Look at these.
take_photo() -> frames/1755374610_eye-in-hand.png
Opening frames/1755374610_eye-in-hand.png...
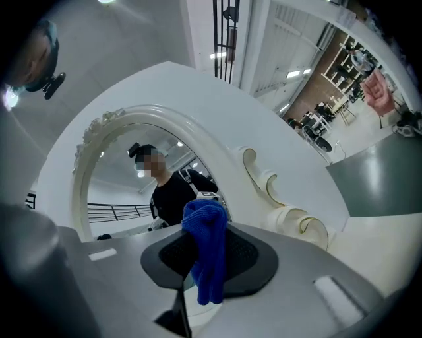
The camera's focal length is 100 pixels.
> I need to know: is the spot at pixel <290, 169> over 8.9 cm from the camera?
yes
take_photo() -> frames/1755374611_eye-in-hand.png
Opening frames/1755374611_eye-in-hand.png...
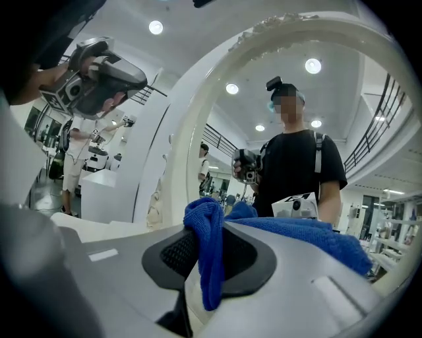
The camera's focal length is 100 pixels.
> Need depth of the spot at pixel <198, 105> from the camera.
25.8 cm
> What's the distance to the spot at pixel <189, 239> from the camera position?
7.5 cm
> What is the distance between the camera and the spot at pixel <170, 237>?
6.5 cm
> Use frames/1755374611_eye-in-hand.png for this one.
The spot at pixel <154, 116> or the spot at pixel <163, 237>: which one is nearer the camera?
the spot at pixel <163, 237>
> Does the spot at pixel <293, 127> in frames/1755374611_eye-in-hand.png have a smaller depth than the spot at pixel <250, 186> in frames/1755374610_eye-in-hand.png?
no
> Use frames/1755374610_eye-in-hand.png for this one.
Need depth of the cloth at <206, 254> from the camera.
7.6 cm
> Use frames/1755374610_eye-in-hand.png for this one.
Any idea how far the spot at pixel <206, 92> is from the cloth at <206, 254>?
38.8 cm
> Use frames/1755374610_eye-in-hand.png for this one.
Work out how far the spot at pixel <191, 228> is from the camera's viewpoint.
8.0 cm
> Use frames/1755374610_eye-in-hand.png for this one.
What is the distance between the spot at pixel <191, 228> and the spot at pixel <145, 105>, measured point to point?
30.9 cm
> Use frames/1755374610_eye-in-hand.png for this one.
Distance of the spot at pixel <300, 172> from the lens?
17.9 cm
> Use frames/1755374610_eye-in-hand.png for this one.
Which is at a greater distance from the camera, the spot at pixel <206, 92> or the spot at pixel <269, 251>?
the spot at pixel <206, 92>
